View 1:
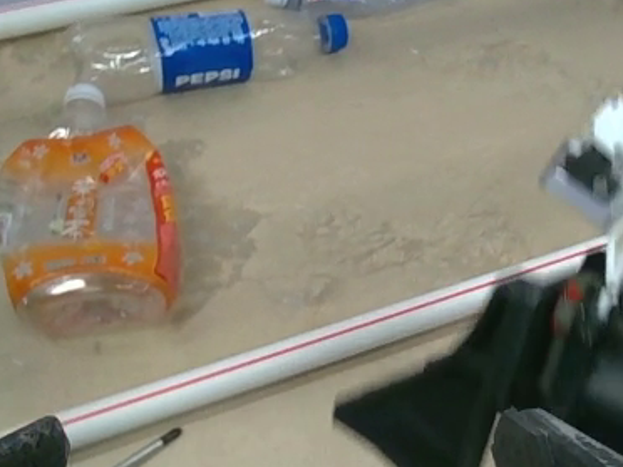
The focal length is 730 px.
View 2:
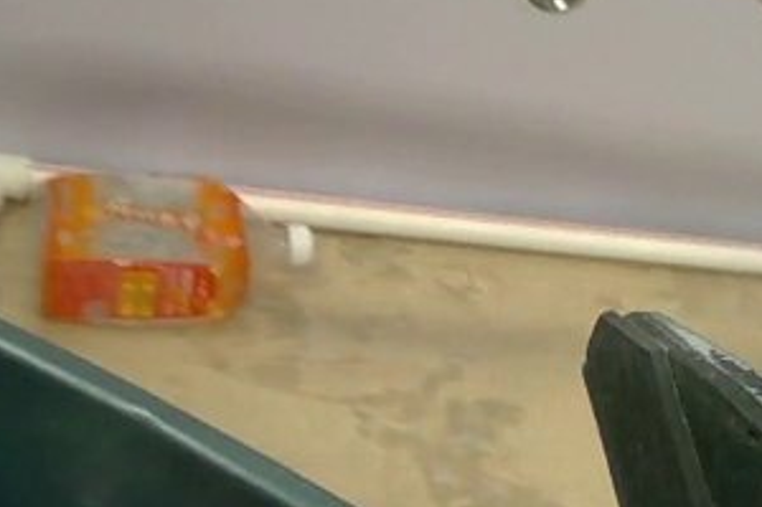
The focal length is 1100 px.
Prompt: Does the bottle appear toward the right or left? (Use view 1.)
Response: left

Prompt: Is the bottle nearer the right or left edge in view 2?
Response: left

